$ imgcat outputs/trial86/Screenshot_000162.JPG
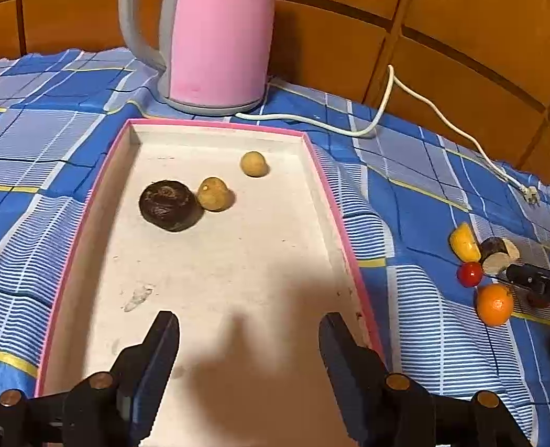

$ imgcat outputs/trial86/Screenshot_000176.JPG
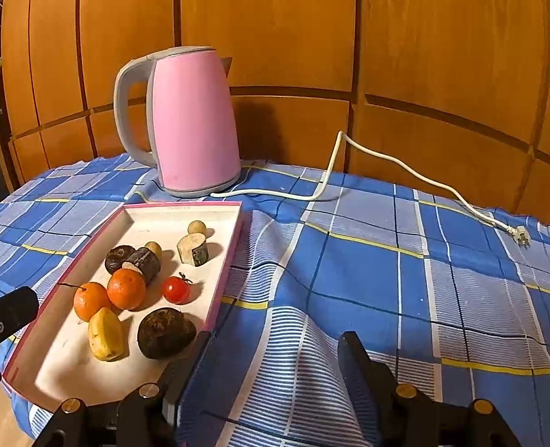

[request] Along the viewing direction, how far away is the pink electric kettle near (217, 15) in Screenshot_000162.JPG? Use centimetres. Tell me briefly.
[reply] Maybe 28.7 cm.
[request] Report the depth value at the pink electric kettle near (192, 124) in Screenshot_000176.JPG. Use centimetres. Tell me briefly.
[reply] I'd estimate 37.9 cm.
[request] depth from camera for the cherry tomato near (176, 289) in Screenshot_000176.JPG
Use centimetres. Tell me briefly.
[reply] Around 23.6 cm.
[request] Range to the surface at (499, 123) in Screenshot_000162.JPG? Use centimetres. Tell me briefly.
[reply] It's roughly 50.1 cm from the lens.
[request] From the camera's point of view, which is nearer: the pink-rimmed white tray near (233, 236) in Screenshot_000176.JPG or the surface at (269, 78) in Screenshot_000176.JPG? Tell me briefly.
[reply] I'd say the pink-rimmed white tray near (233, 236) in Screenshot_000176.JPG.
